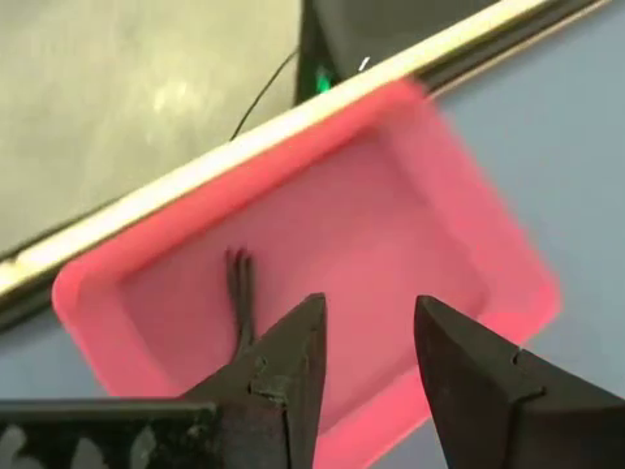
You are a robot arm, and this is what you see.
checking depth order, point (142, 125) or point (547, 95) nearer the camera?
Point (547, 95), I think.
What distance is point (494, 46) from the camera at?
The depth is 35.8 cm.
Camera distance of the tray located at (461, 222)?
It's roughly 31.3 cm from the lens.
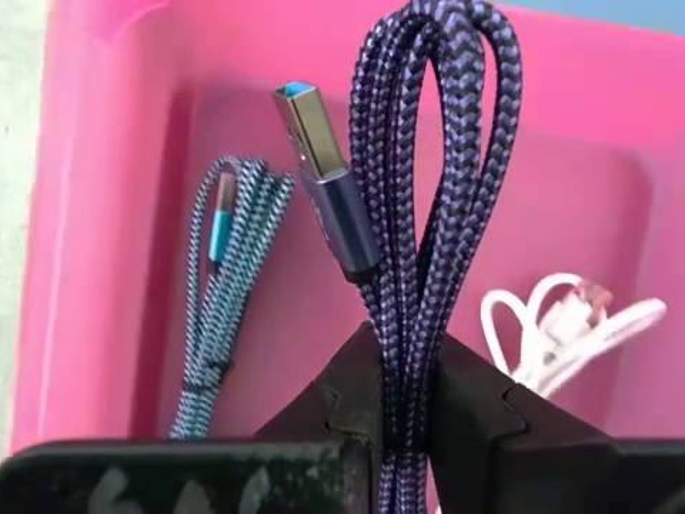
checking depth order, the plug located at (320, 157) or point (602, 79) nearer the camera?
The plug located at (320, 157), I think.
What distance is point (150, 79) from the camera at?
The depth is 13.3 cm.
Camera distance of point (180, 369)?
It's roughly 17.6 cm from the lens.
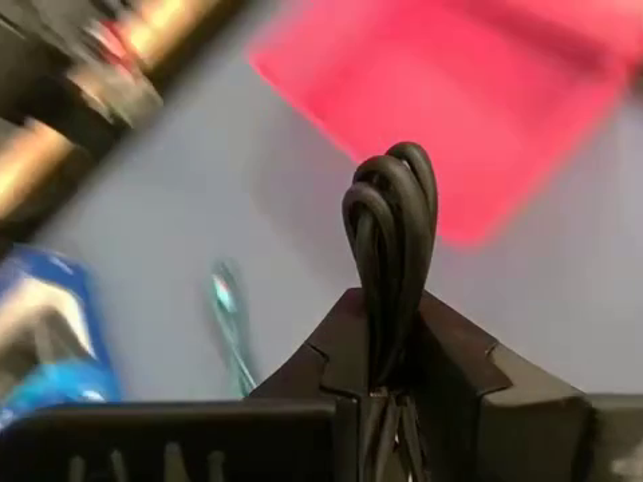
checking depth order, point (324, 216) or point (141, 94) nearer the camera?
Point (324, 216), I think.
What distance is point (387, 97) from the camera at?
The depth is 39.7 cm.
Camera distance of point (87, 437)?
It's roughly 3.5 cm from the lens.
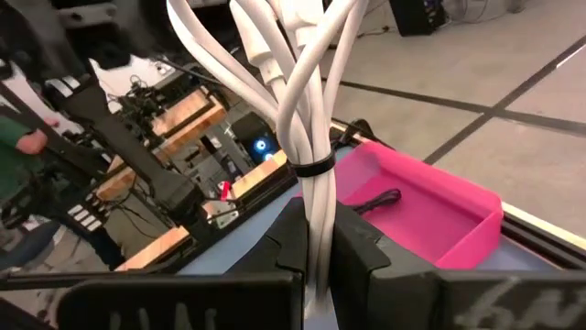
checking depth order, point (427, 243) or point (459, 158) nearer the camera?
Point (427, 243), I think.
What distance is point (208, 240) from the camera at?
The depth is 64.5 cm.
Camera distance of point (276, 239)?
It's roughly 7.2 cm from the lens.
